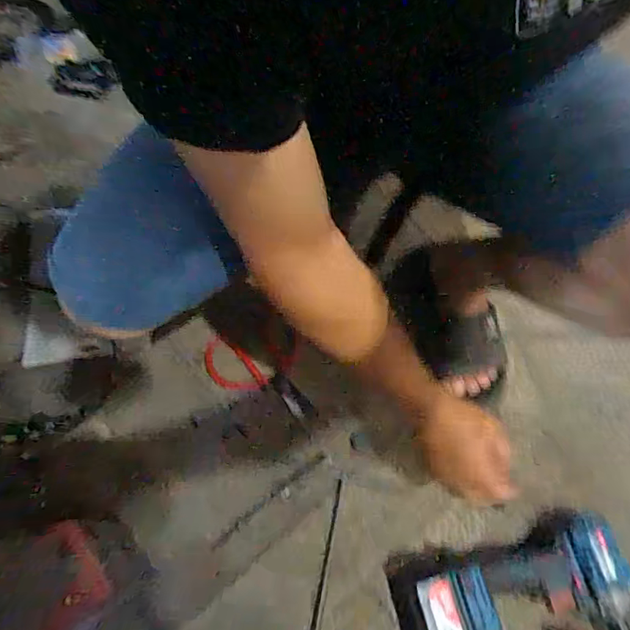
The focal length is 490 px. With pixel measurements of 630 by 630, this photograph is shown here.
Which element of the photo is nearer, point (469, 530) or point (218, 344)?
point (469, 530)

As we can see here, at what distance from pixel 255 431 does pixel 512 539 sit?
33.6 centimetres

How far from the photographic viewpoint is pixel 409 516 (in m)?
0.607

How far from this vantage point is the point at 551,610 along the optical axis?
1.783ft

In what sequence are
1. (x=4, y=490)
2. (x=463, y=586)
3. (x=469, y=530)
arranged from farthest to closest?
(x=469, y=530) → (x=463, y=586) → (x=4, y=490)

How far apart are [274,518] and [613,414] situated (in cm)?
48.3

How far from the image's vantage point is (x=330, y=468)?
61.9cm

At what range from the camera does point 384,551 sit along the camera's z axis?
23.13 inches

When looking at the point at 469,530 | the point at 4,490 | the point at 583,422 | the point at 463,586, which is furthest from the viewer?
the point at 583,422

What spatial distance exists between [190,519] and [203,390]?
15.4 centimetres

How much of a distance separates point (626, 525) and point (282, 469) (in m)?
0.440

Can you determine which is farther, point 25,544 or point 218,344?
point 218,344

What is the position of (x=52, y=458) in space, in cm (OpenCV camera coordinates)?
(-26.8, 14.8, 52.5)

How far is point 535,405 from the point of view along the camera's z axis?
67.7 centimetres

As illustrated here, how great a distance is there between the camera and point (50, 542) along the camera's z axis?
1.615 feet

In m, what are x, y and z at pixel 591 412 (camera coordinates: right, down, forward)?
(0.388, 0.139, 0.677)

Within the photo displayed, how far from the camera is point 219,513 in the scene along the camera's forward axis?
60.3cm

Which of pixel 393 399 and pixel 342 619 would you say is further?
pixel 393 399

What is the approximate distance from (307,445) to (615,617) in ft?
1.257

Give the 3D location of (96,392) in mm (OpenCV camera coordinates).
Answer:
(-256, 93, 599)

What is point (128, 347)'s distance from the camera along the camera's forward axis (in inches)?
25.90

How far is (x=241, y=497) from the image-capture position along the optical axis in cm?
61.2

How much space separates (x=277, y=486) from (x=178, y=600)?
0.512ft
